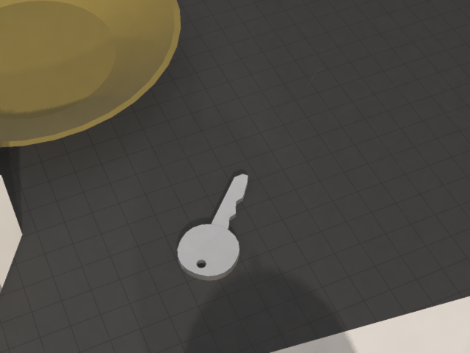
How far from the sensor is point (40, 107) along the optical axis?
15.40 inches

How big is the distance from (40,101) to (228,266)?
5.07 inches

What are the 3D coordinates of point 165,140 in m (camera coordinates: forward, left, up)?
(0.383, 0.032, 0.016)

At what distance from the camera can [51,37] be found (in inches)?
16.58

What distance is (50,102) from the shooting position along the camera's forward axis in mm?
393

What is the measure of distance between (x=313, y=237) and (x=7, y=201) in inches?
4.96

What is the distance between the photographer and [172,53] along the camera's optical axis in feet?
1.268

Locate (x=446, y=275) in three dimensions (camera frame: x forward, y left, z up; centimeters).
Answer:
(33.7, -8.6, -4.0)

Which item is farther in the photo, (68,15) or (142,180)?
(68,15)

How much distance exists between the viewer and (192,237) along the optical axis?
1.131 feet

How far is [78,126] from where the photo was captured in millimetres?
358

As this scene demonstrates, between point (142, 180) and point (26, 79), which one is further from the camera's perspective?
point (26, 79)

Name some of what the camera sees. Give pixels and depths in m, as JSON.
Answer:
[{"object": "key", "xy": [214, 240], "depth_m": 0.344}]

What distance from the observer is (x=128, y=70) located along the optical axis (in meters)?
0.398

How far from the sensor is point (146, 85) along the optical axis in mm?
373

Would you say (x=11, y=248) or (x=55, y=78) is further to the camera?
(x=55, y=78)

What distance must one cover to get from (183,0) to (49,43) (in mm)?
76
